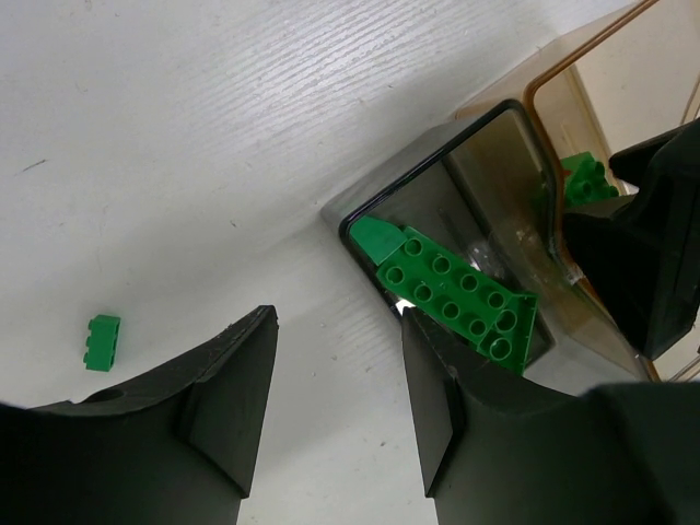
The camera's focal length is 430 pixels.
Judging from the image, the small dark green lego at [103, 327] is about 1.0 inches long.
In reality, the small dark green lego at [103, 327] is 0.5 inches wide.
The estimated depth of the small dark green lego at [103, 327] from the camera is 7.3 inches.
